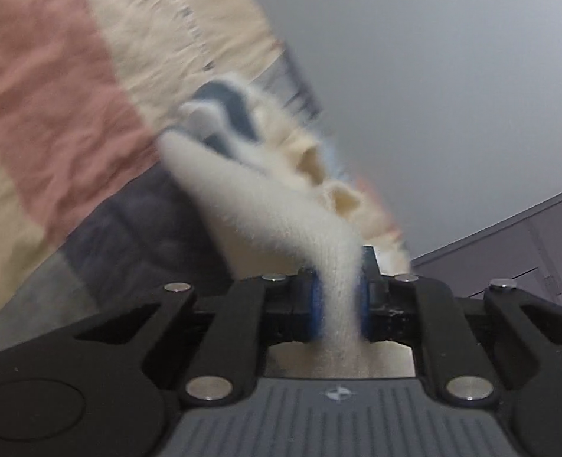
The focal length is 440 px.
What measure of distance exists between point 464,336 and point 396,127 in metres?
1.841

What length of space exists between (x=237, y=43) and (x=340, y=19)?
3.620 ft

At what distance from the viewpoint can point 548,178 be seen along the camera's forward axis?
1788 mm

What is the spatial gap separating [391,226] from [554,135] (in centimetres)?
124.1

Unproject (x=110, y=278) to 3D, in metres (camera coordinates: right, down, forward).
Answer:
(-0.132, 0.042, 0.322)

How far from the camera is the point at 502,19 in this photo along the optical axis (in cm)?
144.8

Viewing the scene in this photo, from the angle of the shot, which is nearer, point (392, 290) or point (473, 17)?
point (392, 290)

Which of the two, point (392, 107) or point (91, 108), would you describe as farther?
point (392, 107)

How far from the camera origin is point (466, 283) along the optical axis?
184.5cm

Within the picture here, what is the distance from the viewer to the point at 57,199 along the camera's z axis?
306mm

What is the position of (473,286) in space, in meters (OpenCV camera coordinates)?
(0.828, 0.278, 1.804)

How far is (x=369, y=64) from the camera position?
1.674m

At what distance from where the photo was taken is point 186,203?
0.416 meters

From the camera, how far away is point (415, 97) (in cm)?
171.1

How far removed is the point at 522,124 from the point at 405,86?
0.560 metres

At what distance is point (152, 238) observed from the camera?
37.4 centimetres

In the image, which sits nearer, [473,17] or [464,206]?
[473,17]

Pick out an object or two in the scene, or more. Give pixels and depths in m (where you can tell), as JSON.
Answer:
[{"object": "fuzzy cream sweater", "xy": [271, 209]}, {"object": "patchwork bedspread", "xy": [18, 67], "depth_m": 0.292}]
